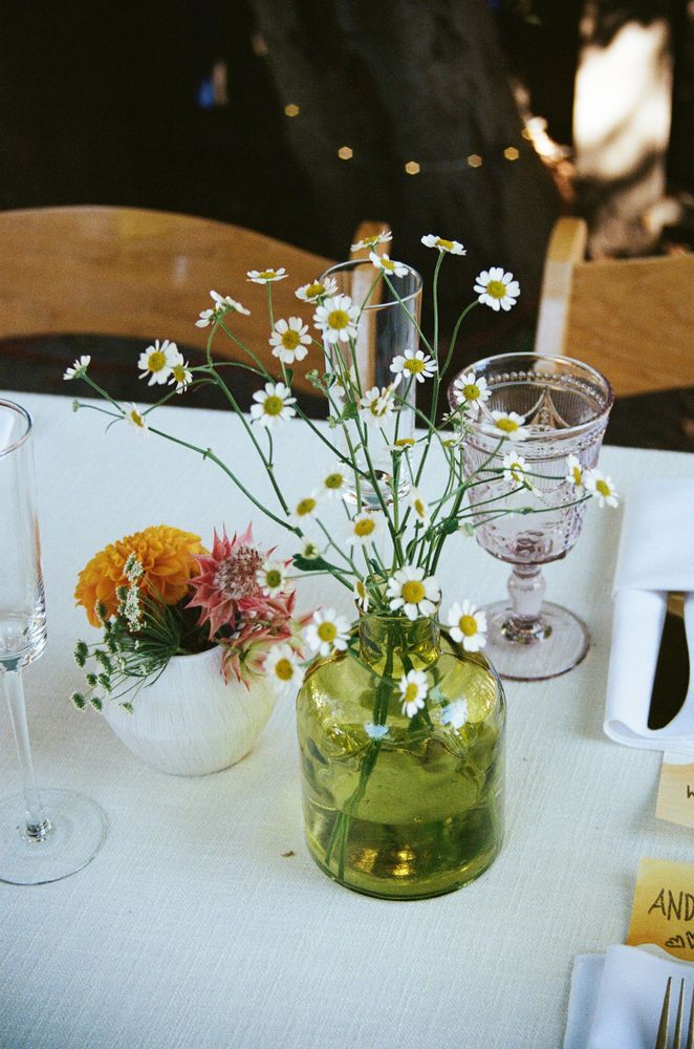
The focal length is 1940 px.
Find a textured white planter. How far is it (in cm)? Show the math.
Pixel: (194, 718)
Opposite edges: (114, 730), (274, 703)
Span in the image = √((274 − 114)² + (730 − 703)²) = 162 px
True span ≈ 7.8 cm
Distance = focal length × true span / span in the image = 1940 × 7.8 / 162 = 93.4 cm
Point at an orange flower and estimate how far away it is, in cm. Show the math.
Pixel: (154, 560)
Opposite edges: (74, 594), (201, 544)
Span in the image = √((201 − 74)² + (594 − 544)²) = 136 px
True span ≈ 6.6 cm
Distance = focal length × true span / span in the image = 1940 × 6.6 / 136 = 94.1 cm
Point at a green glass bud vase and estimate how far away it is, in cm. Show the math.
Pixel: (402, 762)
Opposite edges: (397, 617), (408, 898)
Span in the image = √((408 − 397)² + (898 − 617)²) = 281 px
True span ≈ 12.8 cm
Distance = focal length × true span / span in the image = 1940 × 12.8 / 281 = 88.4 cm
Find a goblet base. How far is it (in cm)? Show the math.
Pixel: (535, 642)
Opposite edges: (486, 641), (589, 643)
Span in the image = √((589 − 486)² + (643 − 641)²) = 103 px
True span ≈ 5.5 cm
Distance = focal length × true span / span in the image = 1940 × 5.5 / 103 = 103.6 cm
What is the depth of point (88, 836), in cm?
94.2
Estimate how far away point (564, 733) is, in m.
0.987
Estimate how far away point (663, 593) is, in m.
1.056
